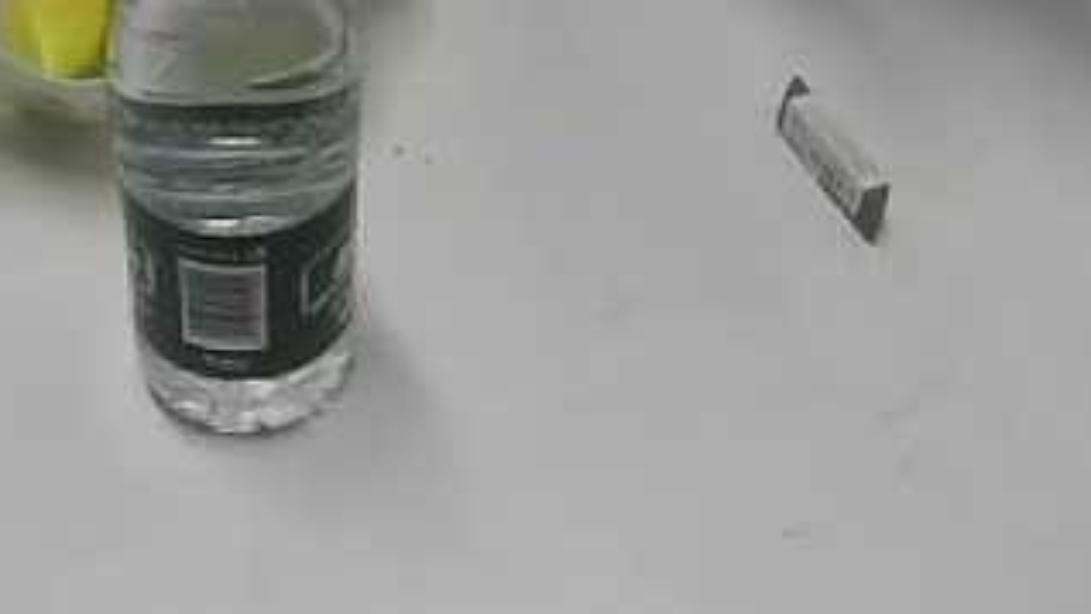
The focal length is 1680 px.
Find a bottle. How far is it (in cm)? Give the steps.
Pixel: (231, 77)
Edges: (111, 101), (355, 101)
Span in the image = 355 - 111 = 244 px
Real span ≈ 5.5 cm
Distance from the camera = focal length · real span / span in the image = 1680 · 5.5 / 244 = 37.9 cm
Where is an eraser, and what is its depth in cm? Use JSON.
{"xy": [811, 125], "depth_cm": 53.6}
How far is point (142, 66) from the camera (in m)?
0.37
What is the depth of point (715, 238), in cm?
51.6
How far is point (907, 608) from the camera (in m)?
0.43
